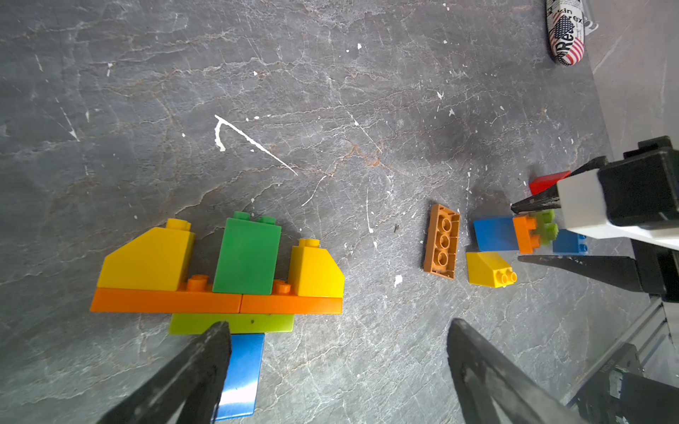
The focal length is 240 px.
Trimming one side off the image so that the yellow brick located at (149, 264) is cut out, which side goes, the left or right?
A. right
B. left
B
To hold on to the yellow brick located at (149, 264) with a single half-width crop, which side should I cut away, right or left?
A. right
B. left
A
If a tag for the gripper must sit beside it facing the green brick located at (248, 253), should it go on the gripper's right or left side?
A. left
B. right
A
